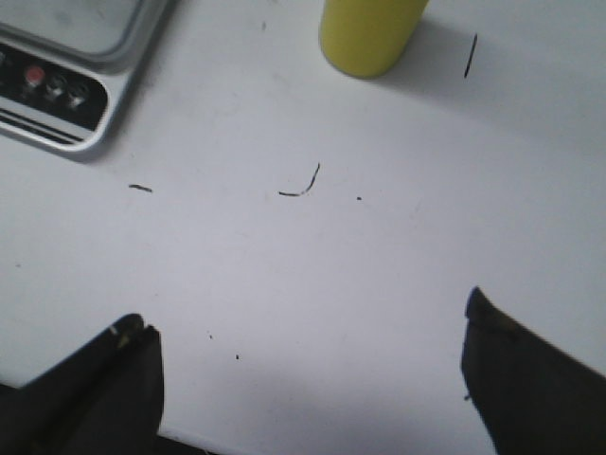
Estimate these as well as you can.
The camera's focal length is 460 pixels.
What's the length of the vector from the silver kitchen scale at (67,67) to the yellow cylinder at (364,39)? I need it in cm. 19.3
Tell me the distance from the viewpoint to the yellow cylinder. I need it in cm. 30.8
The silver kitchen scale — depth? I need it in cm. 30.3
